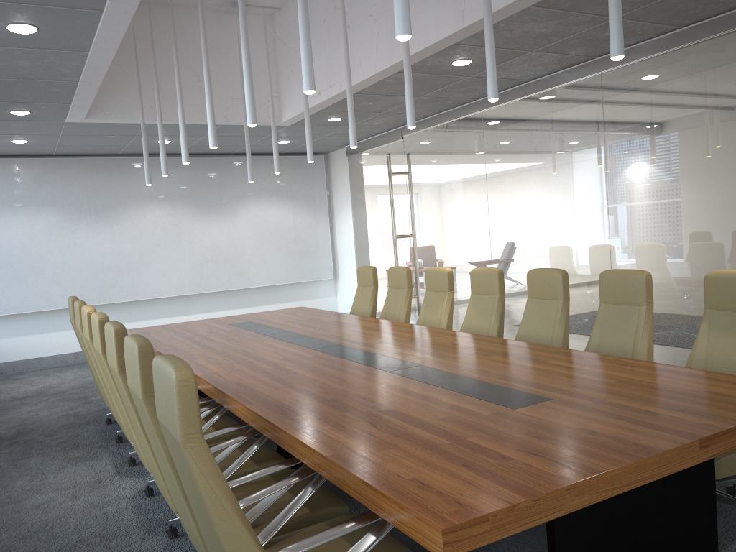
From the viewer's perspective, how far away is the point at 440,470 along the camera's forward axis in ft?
7.95

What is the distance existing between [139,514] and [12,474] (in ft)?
5.91

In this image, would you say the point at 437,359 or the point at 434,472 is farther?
the point at 437,359

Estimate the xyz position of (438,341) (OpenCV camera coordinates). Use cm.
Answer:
(57, 54, 520)

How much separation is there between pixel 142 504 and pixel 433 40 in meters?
4.54

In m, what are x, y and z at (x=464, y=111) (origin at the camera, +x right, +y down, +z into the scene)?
(1.35, -2.29, 8.87)

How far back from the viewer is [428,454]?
2.61 metres

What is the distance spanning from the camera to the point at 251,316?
26.2 feet

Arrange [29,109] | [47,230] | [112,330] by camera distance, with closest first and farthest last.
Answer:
[112,330], [29,109], [47,230]

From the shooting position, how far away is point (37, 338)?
1052cm

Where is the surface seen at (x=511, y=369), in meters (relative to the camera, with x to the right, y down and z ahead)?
(0.90, 0.59, 4.00)

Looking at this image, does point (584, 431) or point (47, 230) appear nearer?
point (584, 431)

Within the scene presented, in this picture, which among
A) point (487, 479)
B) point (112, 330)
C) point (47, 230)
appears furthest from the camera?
point (47, 230)

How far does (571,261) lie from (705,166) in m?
1.91

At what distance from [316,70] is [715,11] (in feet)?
14.4

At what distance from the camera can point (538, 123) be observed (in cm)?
771

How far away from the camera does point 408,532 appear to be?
212 centimetres

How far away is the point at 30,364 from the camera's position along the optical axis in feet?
34.4

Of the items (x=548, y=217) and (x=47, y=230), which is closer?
(x=548, y=217)

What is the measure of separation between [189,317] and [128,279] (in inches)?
52.0

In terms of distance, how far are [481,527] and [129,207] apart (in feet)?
33.5

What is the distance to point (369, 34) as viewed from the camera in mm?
6770

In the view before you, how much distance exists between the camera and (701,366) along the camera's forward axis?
4179mm
